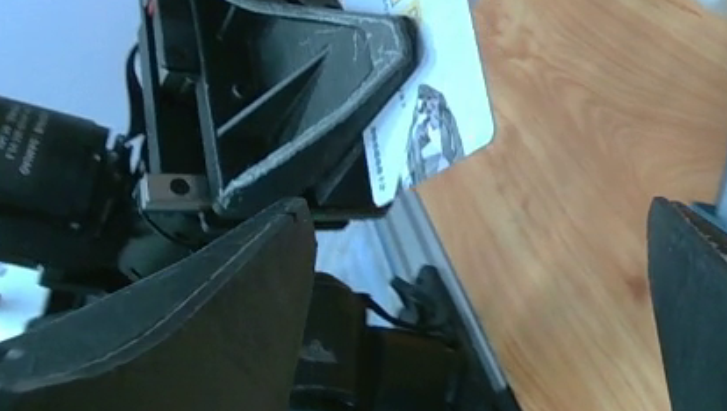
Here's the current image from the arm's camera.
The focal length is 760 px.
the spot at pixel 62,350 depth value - 8 cm
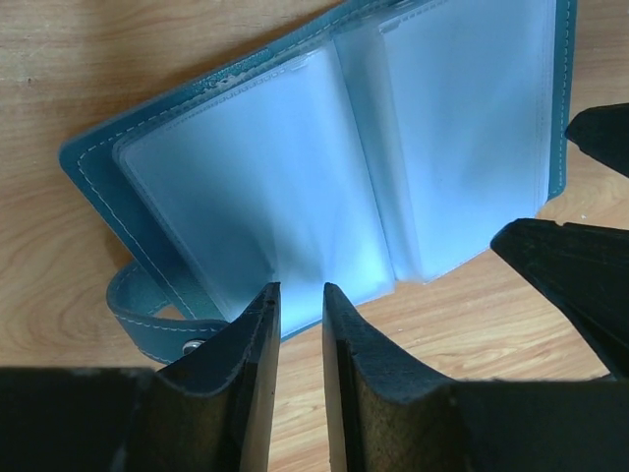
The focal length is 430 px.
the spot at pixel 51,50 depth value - 9 cm
